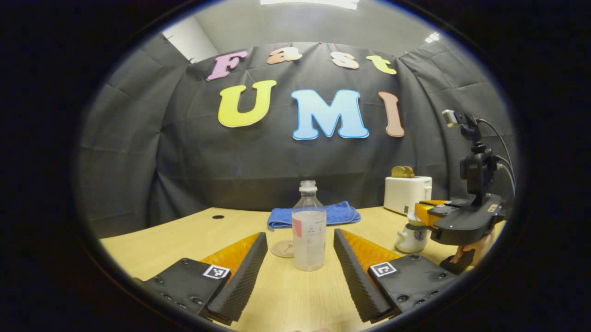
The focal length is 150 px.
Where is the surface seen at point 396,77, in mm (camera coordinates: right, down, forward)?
(746, -771, 668)

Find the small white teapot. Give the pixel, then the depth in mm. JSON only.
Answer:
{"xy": [408, 239], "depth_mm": 219}

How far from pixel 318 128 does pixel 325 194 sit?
0.360m

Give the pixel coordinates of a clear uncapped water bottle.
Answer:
(308, 230)

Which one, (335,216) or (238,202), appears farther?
(238,202)

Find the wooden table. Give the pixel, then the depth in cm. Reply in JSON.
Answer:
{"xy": [185, 249], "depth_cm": 26.8}

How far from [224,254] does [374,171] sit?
0.730 metres

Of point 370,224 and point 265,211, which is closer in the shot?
point 370,224

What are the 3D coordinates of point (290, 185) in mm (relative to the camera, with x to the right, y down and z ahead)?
(-22, 83, 683)

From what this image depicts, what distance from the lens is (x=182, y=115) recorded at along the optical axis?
727mm

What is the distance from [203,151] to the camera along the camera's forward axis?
2.327ft

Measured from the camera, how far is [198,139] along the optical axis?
71.3cm

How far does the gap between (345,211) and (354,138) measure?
396mm

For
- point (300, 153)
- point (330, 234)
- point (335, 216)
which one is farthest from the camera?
point (300, 153)

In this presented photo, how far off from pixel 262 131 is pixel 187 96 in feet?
2.476

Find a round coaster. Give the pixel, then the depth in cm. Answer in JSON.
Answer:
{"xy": [282, 249], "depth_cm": 33.8}

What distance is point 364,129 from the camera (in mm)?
665

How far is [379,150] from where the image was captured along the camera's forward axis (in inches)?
25.89

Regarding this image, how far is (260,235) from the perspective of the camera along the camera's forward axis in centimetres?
13.1

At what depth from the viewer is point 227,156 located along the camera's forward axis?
70.2 centimetres

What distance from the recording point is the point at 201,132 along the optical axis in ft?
2.344
